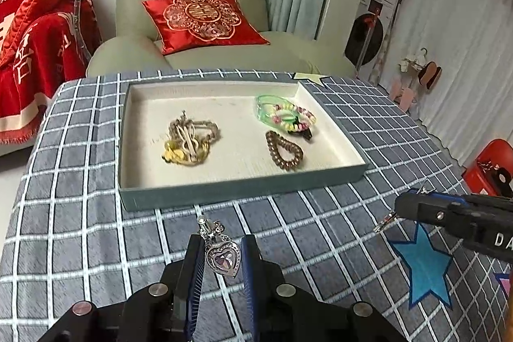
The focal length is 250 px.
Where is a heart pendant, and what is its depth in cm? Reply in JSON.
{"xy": [224, 256], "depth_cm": 13.1}
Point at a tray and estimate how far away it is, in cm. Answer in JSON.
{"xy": [239, 168], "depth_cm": 28.9}
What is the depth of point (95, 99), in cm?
36.5
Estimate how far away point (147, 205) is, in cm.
23.2
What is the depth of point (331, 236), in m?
0.24
